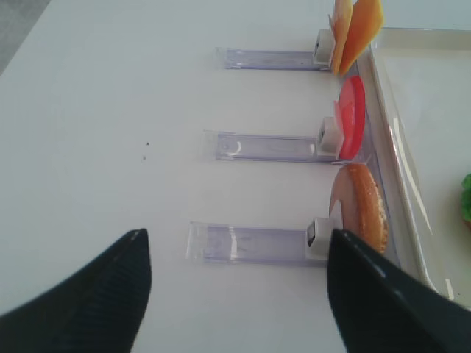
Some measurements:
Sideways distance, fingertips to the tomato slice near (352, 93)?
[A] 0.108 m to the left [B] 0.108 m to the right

[B] 0.108 m to the right

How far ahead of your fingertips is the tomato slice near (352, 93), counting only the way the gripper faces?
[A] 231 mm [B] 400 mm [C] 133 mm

[A] 231 mm

